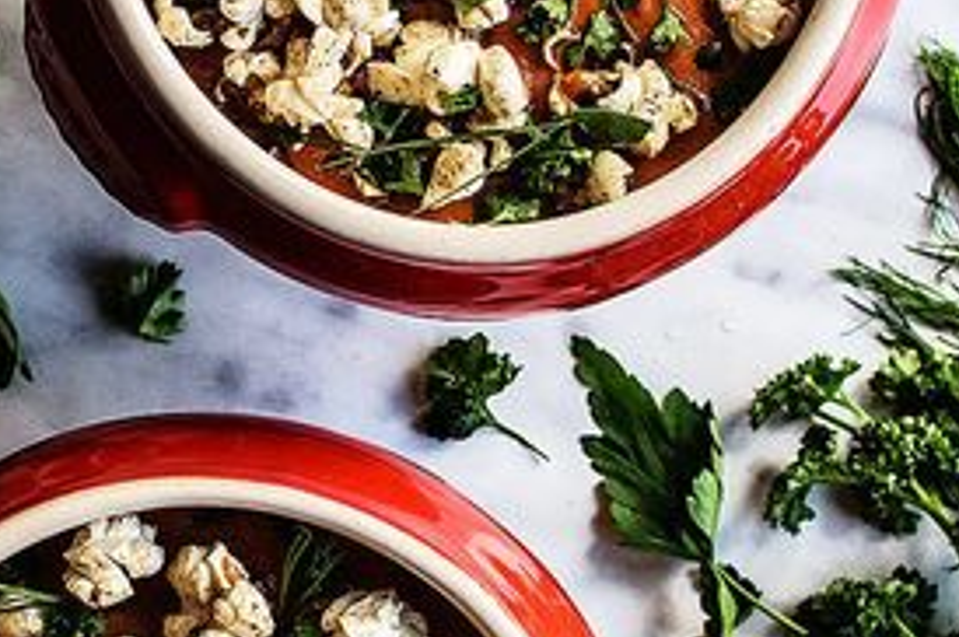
How wide is the chopped parsley at (467, 390) where the fingers would close on it?
A) 4.0cm
B) 8.6cm
C) 1.9cm
D) 18.5cm
C) 1.9cm
